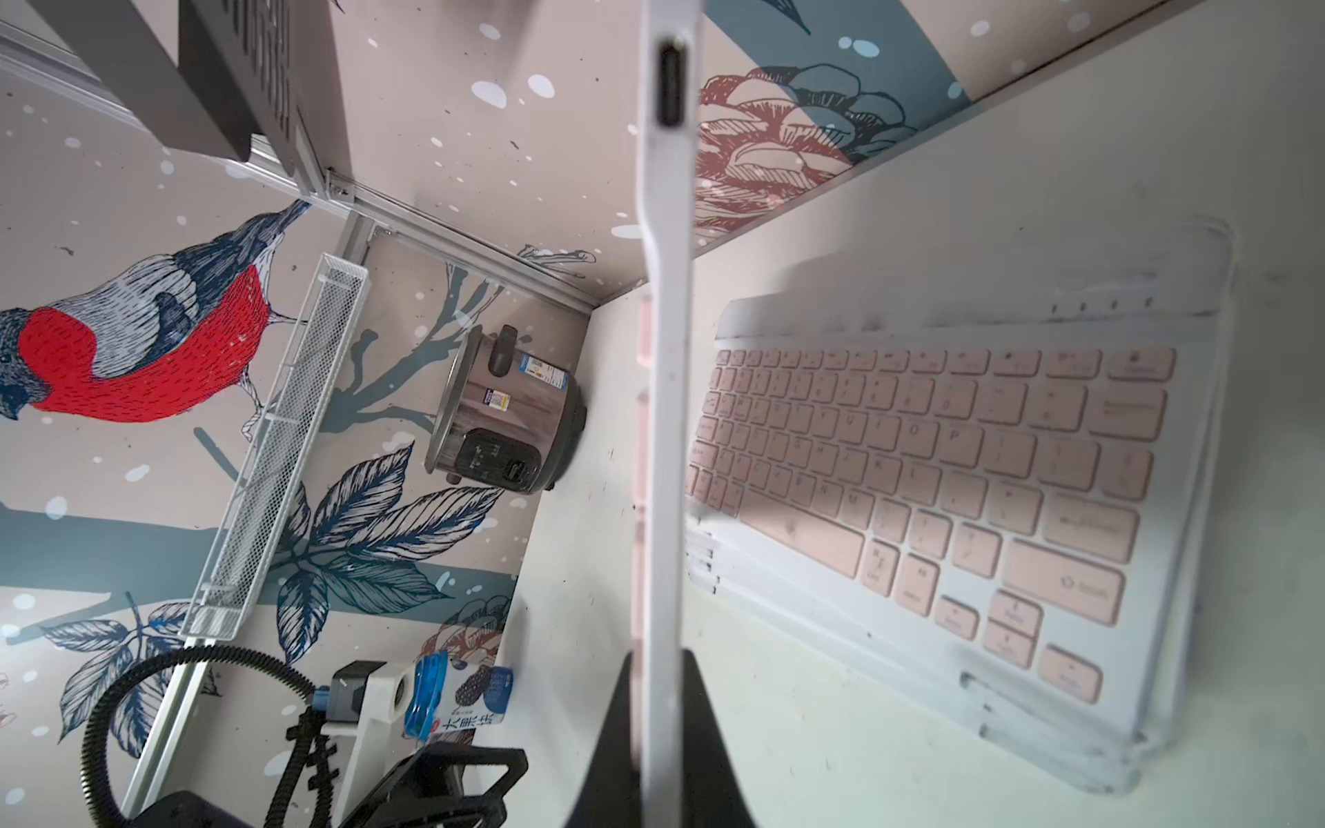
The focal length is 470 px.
What's the range from the camera to the rice cooker in inches? No need to be exact. Reply in plain English.
Maybe 24 inches.
Planning a pinch grasp on the rice cooker: how wide is it in inches? No need to be exact. Reply in plain English.
My estimate is 7 inches.
